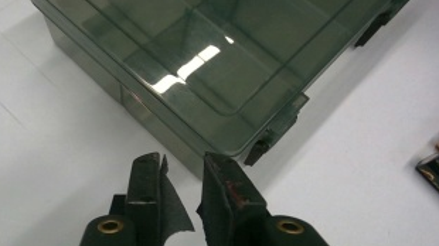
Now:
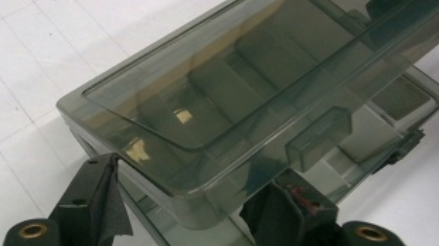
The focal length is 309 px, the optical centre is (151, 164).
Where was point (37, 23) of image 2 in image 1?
out of view
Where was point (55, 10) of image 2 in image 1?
out of view
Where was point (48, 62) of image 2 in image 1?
out of view
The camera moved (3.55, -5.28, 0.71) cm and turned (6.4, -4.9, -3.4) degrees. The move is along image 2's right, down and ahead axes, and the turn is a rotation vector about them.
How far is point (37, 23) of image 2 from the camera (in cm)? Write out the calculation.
In image 1: out of view, so can't triangulate
Estimated depth ≈ 35.2 cm
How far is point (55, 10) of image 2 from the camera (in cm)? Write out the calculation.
In image 1: out of view, so can't triangulate
Estimated depth ≈ 37.7 cm
